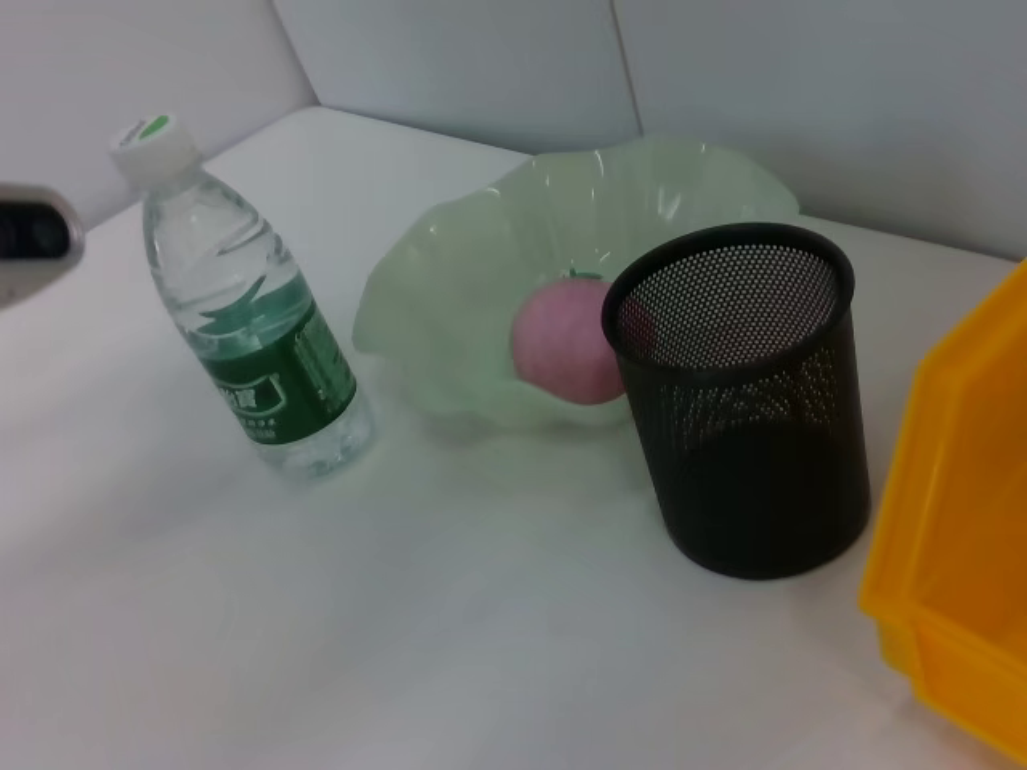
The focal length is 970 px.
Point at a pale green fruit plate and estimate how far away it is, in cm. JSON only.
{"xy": [572, 212], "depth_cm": 54.6}
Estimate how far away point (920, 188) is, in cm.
48.9
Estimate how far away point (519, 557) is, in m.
0.402
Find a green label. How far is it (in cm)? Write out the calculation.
Position in the image: (286, 389)
Opposite edges: (232, 409), (341, 354)
Apparent size = √((341 - 232)² + (409 - 354)²) = 122 px
Actual size ≈ 5.5 cm
Distance = focal length × actual size / apparent size = 970 × 5.5 / 122 = 43.7 cm
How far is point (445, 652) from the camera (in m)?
0.375
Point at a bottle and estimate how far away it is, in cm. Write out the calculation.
Position in the image: (233, 289)
Opposite edges: (139, 121), (333, 468)
Apparent size = √((333 - 139)² + (468 - 121)²) = 398 px
Actual size ≈ 17.8 cm
Distance = focal length × actual size / apparent size = 970 × 17.8 / 398 = 43.4 cm
